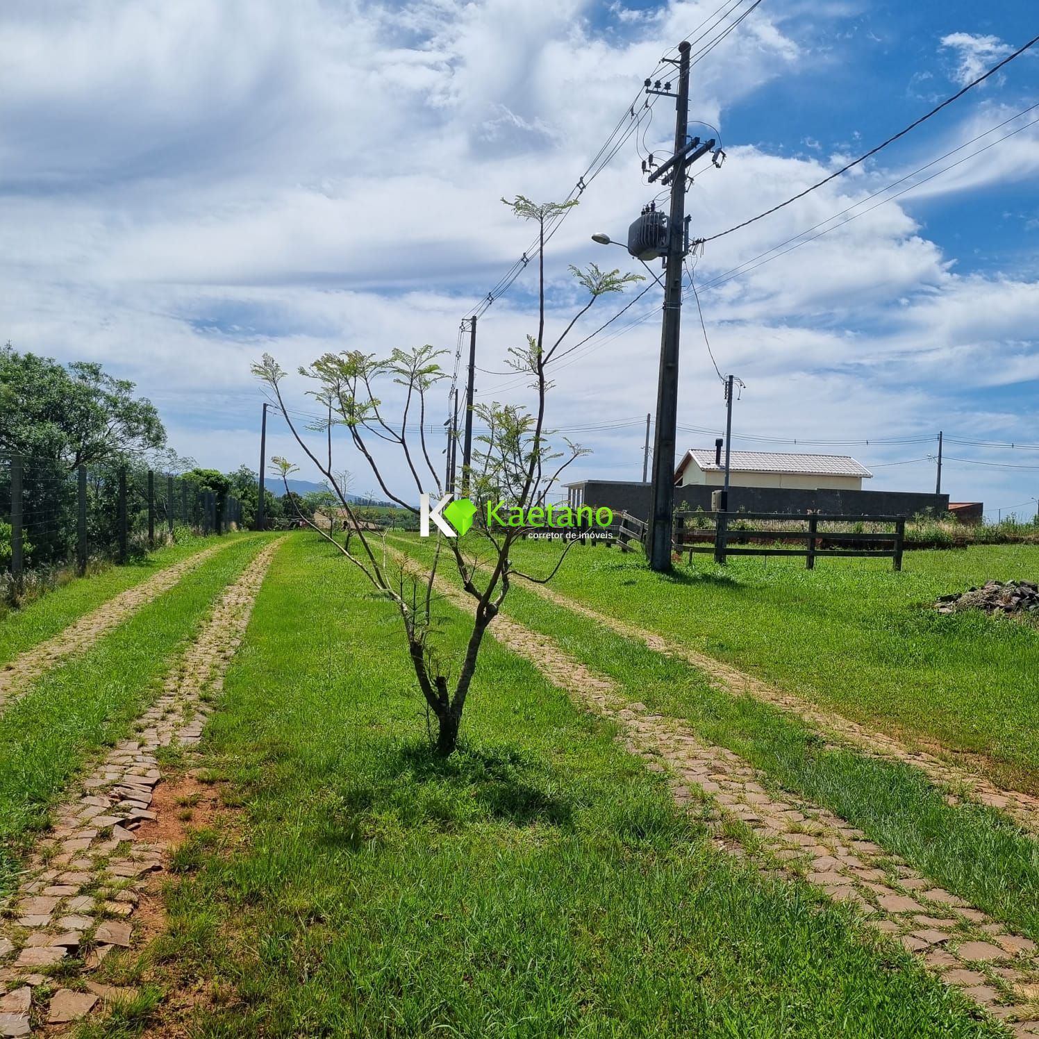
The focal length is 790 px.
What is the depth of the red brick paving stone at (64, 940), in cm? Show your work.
Endpoints: (52, 938), (80, 942)
True size ≈ 9.8 cm
Size in the image = √((80 − 52)² + (942 − 938)²) = 28 px
Depth = focal length × true size / size in the image = 790 × 9.8 / 28 = 276.5 cm
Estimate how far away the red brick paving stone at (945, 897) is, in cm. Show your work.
Endpoints: (922, 893), (963, 905)
True size ≈ 18.5 cm
Size in the image = √((963 − 922)² + (905 − 893)²) = 43 px
Depth = focal length × true size / size in the image = 790 × 18.5 / 43 = 339.9 cm
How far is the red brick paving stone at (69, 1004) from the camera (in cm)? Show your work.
Endpoints: (49, 1002), (97, 1002)
True size ≈ 15.0 cm
Size in the image = 97 − 49 = 48 px
Depth = focal length × true size / size in the image = 790 × 15.0 / 48 = 246.9 cm
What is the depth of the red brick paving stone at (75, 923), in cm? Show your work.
Endpoints: (56, 923), (93, 922)
True size ≈ 13.7 cm
Size in the image = √((93 − 56)² + (923 − 922)²) = 37 px
Depth = focal length × true size / size in the image = 790 × 13.7 / 37 = 292.5 cm
